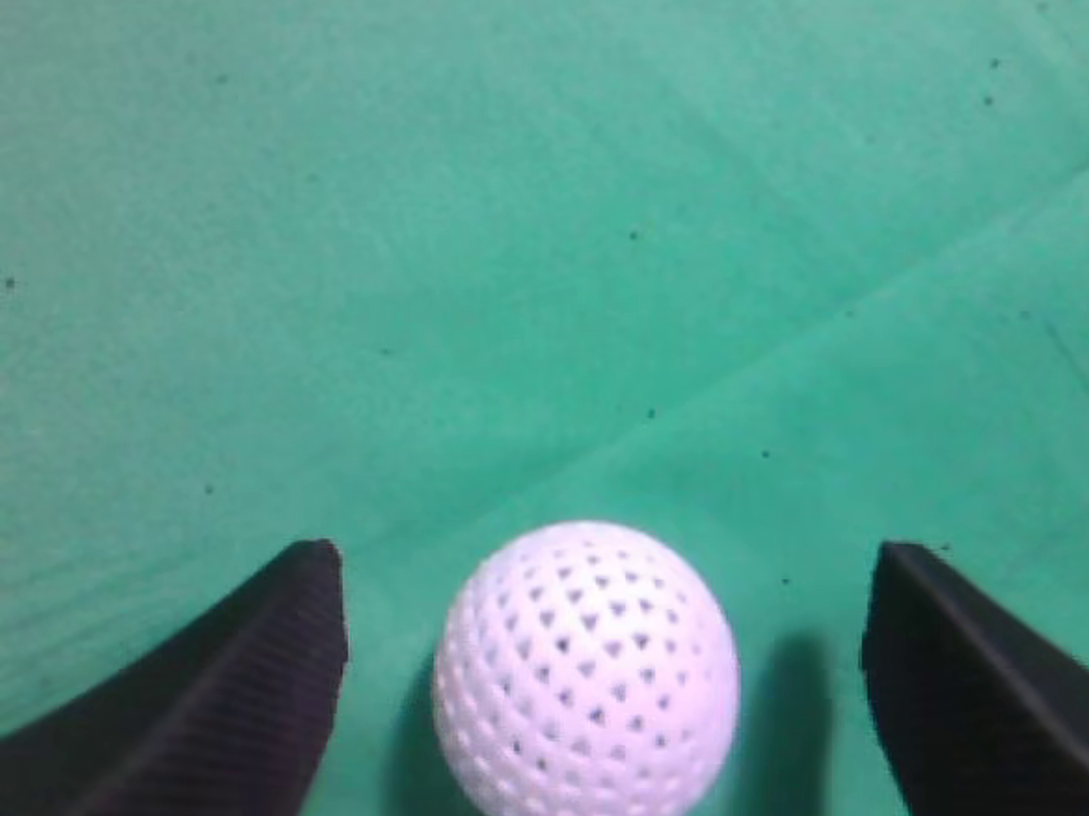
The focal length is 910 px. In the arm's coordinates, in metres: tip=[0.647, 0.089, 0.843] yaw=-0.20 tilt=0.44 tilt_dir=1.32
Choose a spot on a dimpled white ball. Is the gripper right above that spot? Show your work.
Dimpled white ball: at (589, 671)
Spot straight below the gripper: (613, 610)
Offset right in the image ≈ -0.003 m
Offset up in the image ≈ -0.004 m
Image right, in the arm's axes = (cos(yaw), sin(yaw)) = (cos(-0.20), sin(-0.20)) = (0.980, -0.199)
Image up, in the arm's axes = (-sin(yaw), cos(yaw)) = (0.199, 0.980)
Move = offset right * image right + offset up * image up = -0.003 * (0.980, -0.199) + (-0.004) * (0.199, 0.980) = (-0.004, -0.003) m
Goal = tip + move = (0.647, 0.089) + (-0.004, -0.003) = (0.643, 0.086) m
Distance to move = sqrt((-0.004)^2 + (-0.003)^2) = 0.005 m
Lined up (within 0.02 m)? 0.005 < 0.02, so yes
